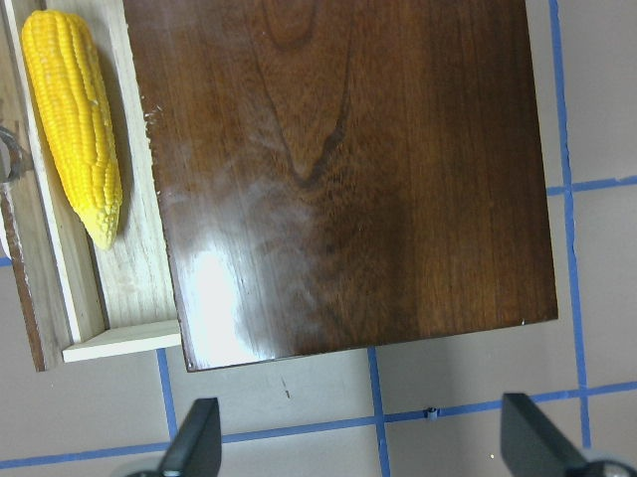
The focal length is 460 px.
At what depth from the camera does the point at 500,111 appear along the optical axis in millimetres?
302

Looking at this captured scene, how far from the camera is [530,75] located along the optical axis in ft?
0.99

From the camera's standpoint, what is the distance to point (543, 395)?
1.780ft

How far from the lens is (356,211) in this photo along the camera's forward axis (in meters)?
0.31

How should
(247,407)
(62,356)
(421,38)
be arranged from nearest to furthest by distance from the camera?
(421,38) < (62,356) < (247,407)

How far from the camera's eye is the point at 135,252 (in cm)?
43.6

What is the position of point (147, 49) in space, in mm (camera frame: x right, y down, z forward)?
(-111, -123, 296)

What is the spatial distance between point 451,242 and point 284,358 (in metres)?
0.14

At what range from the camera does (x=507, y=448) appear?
0.463ft

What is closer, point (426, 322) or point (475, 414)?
point (426, 322)

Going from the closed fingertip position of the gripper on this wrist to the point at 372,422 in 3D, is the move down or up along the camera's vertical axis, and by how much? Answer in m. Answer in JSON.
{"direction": "down", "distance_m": 0.156}

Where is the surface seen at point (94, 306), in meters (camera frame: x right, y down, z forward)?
(-0.206, 0.060, 0.419)

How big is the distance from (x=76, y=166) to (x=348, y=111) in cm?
21.8

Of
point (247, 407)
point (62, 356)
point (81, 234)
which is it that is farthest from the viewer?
point (247, 407)

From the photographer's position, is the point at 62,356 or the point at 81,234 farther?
the point at 81,234

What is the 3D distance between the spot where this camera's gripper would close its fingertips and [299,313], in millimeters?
154

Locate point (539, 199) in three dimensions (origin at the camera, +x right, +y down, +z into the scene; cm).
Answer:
(14.6, -2.7, 30.8)

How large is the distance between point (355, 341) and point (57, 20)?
33.6 centimetres

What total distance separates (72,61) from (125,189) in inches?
4.55

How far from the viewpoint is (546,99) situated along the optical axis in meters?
0.52

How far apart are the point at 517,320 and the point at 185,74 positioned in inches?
10.78

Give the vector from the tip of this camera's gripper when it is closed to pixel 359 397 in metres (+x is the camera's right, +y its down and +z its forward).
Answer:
(0.033, 0.126, 0.377)

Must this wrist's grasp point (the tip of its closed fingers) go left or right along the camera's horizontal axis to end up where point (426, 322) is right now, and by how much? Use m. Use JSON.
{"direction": "right", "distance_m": 0.059}

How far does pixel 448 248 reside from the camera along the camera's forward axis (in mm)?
309

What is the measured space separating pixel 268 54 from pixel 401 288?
0.18 metres

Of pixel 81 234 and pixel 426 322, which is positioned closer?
pixel 426 322

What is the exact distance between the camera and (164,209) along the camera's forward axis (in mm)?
304
